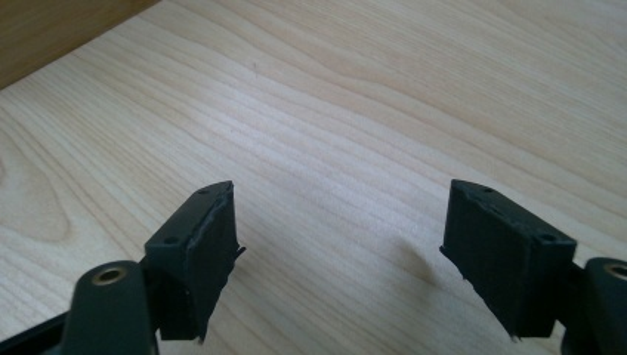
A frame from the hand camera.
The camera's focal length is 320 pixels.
The z-distance from the camera to pixel (385, 232) is 116mm.
Pixel (392, 230) appears at a camera distance of 117mm.
The depth of pixel (432, 138) is 138mm.
From the lens, pixel (86, 132) is about 130mm away.
